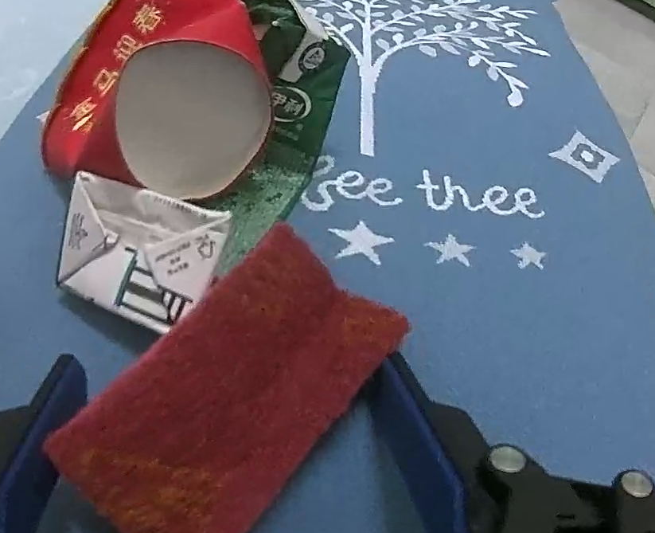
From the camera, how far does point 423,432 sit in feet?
0.299

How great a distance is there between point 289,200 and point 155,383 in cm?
8.7

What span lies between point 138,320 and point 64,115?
91 millimetres

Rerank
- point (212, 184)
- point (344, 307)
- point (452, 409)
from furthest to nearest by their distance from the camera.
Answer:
point (212, 184), point (344, 307), point (452, 409)

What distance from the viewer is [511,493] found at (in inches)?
2.82

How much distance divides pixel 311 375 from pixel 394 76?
15.8cm

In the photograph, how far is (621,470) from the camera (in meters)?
0.112

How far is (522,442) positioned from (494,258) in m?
0.060

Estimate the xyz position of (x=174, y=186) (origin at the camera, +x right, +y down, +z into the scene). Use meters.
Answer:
(-0.042, -0.022, 0.130)

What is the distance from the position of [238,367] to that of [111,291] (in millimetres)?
49

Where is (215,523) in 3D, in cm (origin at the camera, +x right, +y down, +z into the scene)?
(-2.1, 5.3, 8.9)

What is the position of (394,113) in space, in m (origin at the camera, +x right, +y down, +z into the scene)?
(0.030, -0.063, 0.198)

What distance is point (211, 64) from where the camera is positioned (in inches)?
4.57

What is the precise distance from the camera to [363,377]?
0.115 metres

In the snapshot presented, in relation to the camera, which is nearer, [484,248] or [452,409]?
[452,409]

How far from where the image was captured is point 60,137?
15.2cm

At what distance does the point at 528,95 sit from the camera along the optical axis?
209 mm

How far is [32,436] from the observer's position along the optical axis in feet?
0.249

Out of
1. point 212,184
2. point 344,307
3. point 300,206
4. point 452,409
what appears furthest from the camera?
point 300,206

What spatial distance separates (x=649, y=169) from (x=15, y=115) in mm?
1193

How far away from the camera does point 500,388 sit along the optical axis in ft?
0.420

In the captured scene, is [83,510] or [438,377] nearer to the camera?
[83,510]
